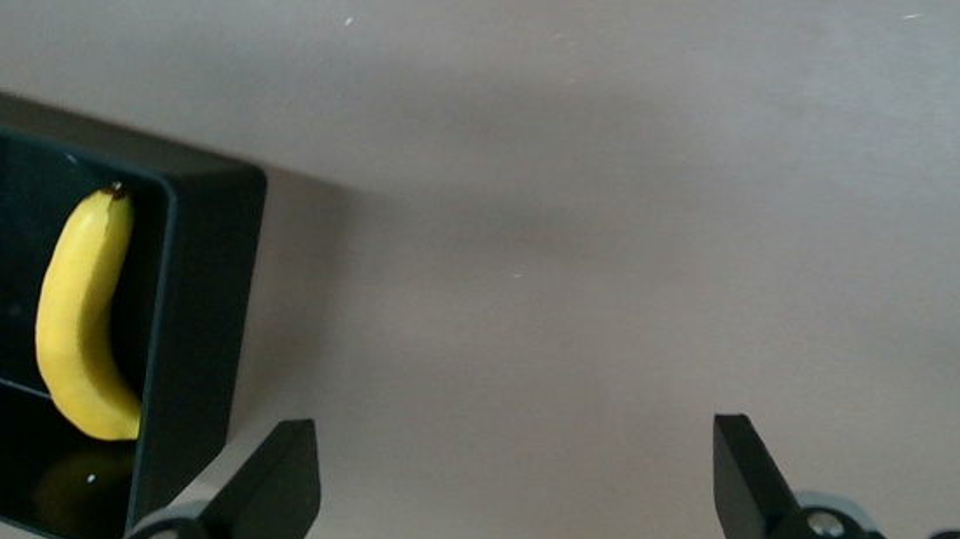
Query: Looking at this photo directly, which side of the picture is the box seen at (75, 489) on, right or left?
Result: left
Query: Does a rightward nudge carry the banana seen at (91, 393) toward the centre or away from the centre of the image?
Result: toward the centre
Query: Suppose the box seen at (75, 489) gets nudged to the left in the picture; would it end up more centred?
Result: no
